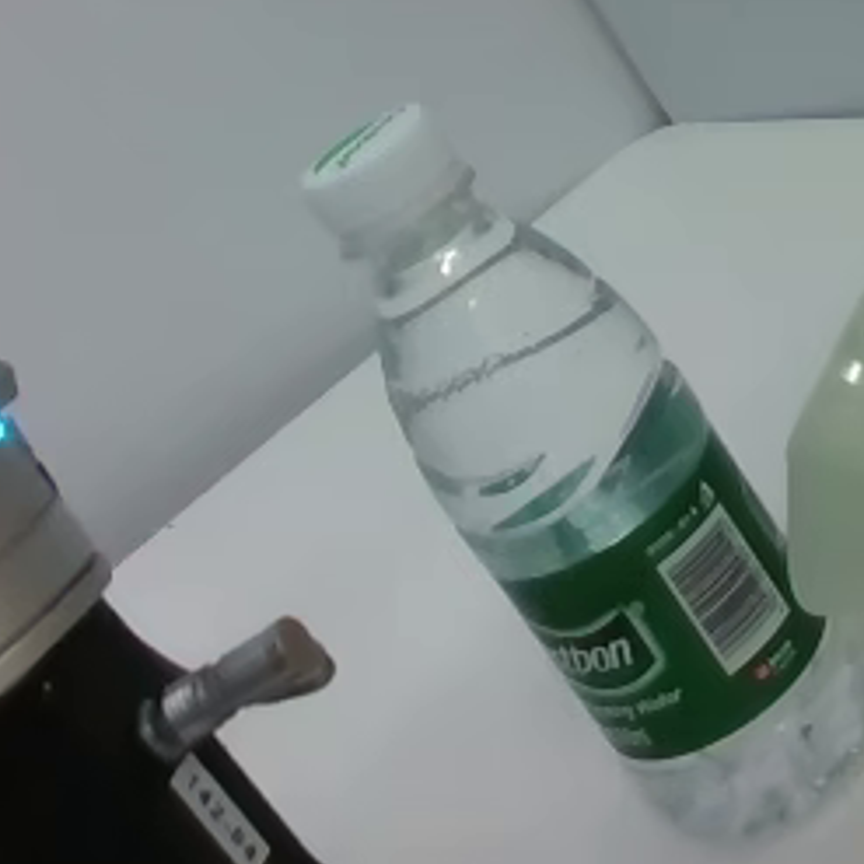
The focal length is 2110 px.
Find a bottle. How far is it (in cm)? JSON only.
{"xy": [582, 484], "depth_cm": 44.4}
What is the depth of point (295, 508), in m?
0.814
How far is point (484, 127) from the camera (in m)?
0.953
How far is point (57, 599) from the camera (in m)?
0.355
